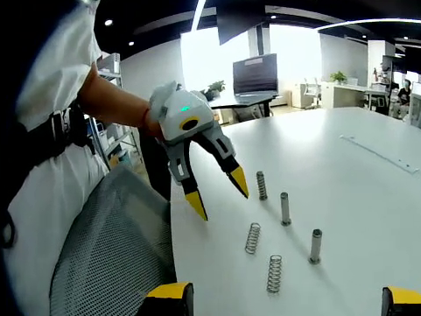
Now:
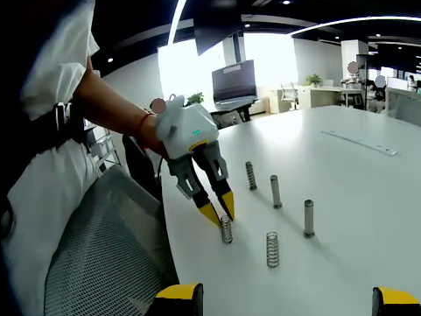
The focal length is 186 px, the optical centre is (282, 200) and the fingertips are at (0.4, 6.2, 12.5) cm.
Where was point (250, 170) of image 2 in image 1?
[261, 180]
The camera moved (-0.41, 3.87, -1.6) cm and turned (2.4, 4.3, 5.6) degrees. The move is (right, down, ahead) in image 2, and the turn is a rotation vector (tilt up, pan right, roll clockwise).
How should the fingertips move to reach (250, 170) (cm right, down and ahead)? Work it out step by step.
In image 1: (261, 180)
Lens distortion: small
Corrected for the turn = (261, 180) rotated by (-2.4, -4.3, -5.6) degrees = (245, 190)
Shift in y = 190 - 170 = 20 px
Pixels from centre = 190 - 200 = -10 px
Depth = (focal length * move down - pixels from centre * move ahead) / shift = (186 * 3.87 - (-10) * (-1.6)) / 20 = (719.82 - 16) / 20 = 703.82 / 20 = 35.2 cm
Right of the camera = (x - centre x) * depth / focal length = (250 - 282) * 35.2 / 186 = -6.1 cm
Down from the camera = (y - centre y) * depth / focal length = (170 - 200) * 35.2 / 186 = -5.7 cm
From the fingertips = (right, down, depth) - fingertips = (-6.1, -5.7, 35.2) - (0.4, 6.2, 12.5) = (-6.5, -11.9, 22.7) cm
Between the fingers? no
